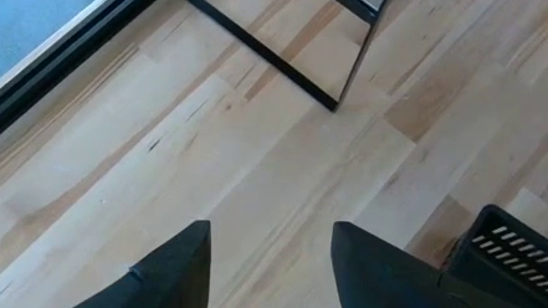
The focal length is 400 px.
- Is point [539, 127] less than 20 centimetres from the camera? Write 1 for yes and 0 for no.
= 0
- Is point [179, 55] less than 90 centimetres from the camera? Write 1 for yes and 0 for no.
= 1
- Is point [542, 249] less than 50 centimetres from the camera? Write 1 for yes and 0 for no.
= 1
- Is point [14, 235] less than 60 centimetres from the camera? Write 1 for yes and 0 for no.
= 1
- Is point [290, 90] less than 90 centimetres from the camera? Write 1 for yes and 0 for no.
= 1
